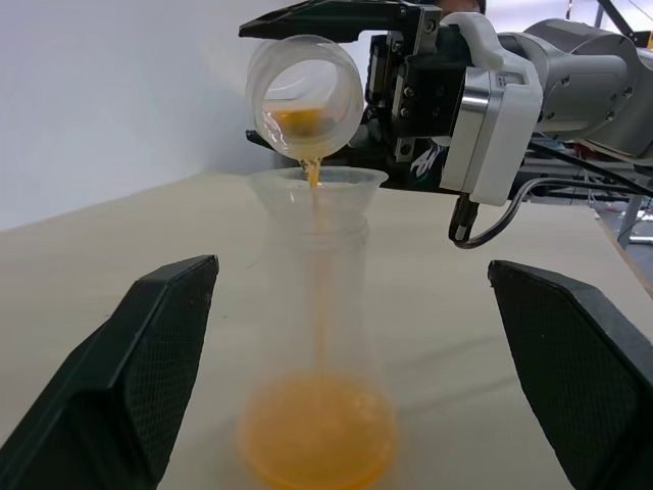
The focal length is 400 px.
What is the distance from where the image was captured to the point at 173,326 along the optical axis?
73 millimetres

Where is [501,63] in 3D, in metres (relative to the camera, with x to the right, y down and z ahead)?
(0.070, -0.074, 0.159)

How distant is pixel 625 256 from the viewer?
501 mm

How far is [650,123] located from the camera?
22.7 cm

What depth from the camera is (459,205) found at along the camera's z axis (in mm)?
197

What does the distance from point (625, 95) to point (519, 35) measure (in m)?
0.072

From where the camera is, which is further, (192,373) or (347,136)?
(347,136)

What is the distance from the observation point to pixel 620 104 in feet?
0.730

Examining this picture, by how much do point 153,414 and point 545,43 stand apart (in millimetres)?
236

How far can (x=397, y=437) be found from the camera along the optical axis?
23.1 centimetres

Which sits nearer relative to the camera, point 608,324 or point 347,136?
point 608,324

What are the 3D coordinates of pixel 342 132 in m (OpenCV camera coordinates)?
(0.008, -0.055, 0.193)

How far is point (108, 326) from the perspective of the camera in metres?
0.064

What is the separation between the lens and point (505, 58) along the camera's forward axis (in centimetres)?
16.1

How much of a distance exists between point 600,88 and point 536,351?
0.199 metres

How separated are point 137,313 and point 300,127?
0.483 feet

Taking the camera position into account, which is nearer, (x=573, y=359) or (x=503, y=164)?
(x=573, y=359)

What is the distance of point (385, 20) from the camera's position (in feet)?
0.603

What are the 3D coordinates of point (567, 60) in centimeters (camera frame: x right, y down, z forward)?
(12.2, -9.4, 20.0)

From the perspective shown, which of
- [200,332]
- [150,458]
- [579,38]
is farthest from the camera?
[579,38]

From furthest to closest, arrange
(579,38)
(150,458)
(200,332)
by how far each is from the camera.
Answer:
(579,38) > (200,332) > (150,458)

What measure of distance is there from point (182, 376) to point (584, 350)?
72 millimetres

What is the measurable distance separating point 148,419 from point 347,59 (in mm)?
173
